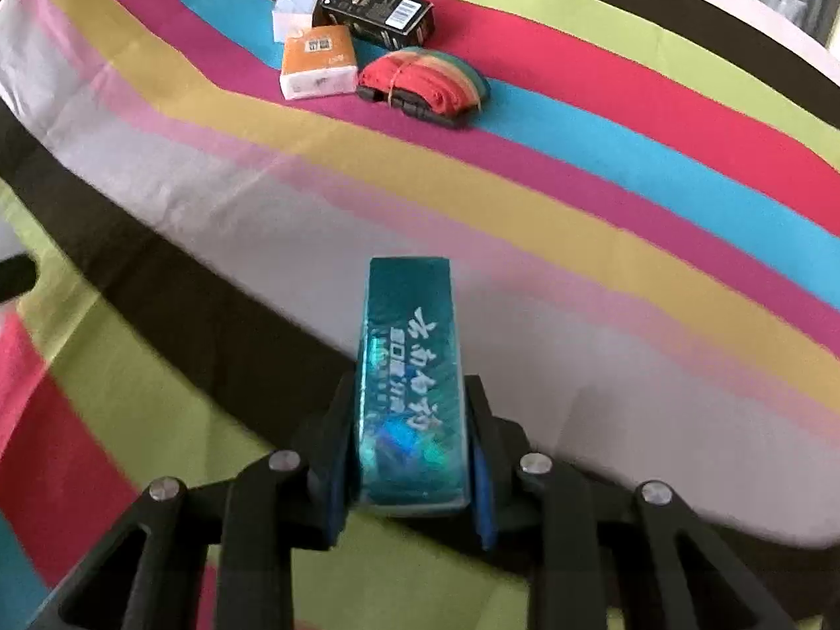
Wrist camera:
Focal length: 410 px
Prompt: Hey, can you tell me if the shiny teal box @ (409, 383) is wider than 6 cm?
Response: no

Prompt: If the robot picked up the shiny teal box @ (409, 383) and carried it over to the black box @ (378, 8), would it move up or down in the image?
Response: up

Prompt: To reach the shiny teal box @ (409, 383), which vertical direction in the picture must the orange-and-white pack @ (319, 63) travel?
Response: down

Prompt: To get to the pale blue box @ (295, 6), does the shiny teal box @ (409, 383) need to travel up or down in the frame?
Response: up

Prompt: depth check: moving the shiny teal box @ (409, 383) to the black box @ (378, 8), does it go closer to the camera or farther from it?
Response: farther

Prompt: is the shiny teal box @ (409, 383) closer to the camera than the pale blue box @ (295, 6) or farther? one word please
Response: closer

